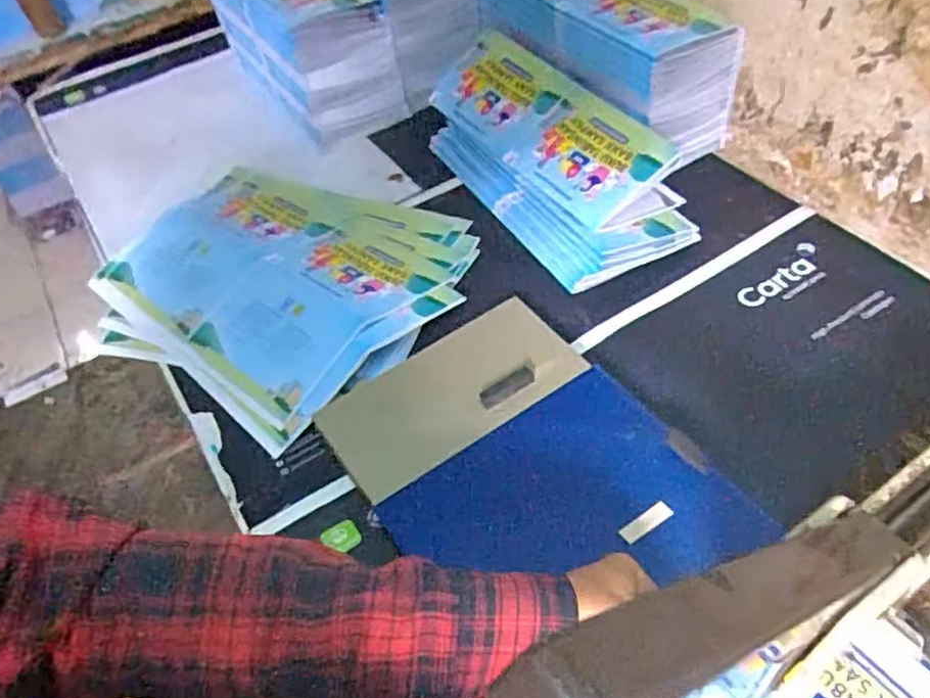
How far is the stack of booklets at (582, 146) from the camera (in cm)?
69.7
